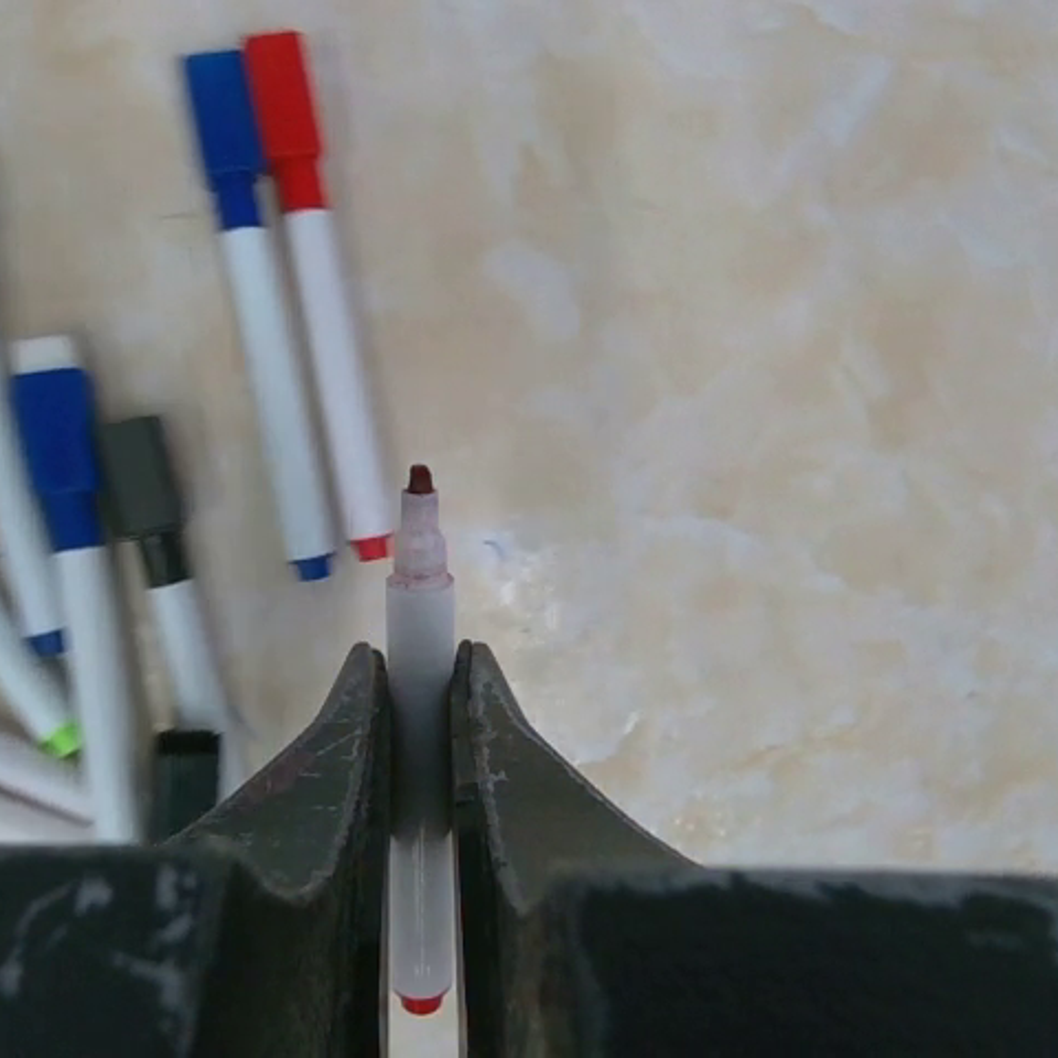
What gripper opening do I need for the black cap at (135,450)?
1.4 centimeters

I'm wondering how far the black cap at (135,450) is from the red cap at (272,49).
8.1 centimeters

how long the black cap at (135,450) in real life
3.3 centimeters

